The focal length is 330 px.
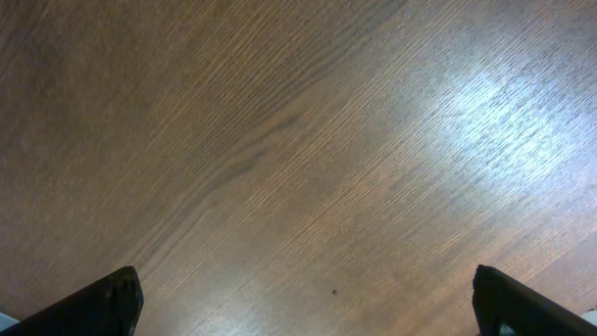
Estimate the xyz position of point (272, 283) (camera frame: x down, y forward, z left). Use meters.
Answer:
(0.108, 0.312, 0.024)

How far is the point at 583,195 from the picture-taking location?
0.296 meters

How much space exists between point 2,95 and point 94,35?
0.082 metres

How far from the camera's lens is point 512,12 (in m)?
0.231

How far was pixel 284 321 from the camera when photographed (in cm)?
33.2

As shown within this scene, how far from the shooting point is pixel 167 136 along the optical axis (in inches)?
9.87

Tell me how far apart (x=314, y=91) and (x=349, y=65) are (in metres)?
0.031

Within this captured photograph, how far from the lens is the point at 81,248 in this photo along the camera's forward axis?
284mm

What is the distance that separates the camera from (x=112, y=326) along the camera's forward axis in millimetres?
85

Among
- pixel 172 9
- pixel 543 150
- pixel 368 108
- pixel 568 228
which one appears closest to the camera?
pixel 172 9

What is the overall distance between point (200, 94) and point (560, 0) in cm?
26.6

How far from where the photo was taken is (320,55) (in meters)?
0.235

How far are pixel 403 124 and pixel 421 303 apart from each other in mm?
194

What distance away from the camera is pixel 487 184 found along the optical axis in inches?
11.26

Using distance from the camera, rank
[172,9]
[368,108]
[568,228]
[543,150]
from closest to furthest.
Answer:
[172,9] < [368,108] < [543,150] < [568,228]

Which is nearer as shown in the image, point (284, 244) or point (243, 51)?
point (243, 51)

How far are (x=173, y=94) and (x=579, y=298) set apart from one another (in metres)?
0.446

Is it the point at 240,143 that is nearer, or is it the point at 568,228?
the point at 240,143

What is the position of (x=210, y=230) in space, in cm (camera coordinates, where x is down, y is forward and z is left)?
(5.3, 28.5, 7.5)

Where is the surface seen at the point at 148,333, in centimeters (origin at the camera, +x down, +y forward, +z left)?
(16.3, 32.6, 14.8)

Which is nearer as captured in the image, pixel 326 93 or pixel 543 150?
pixel 326 93

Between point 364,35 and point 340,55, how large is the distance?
2.2 centimetres

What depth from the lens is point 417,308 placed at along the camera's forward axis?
0.339m
